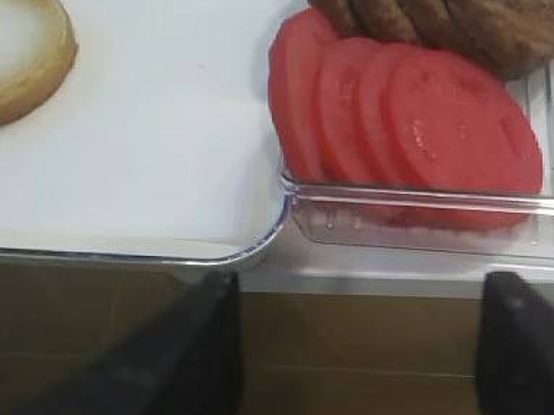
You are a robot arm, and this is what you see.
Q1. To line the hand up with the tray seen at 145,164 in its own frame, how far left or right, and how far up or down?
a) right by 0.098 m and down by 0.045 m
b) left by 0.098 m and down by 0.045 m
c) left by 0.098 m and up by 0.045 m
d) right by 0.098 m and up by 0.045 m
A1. b)

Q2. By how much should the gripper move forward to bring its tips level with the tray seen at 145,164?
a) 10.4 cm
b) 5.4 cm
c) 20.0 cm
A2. c)

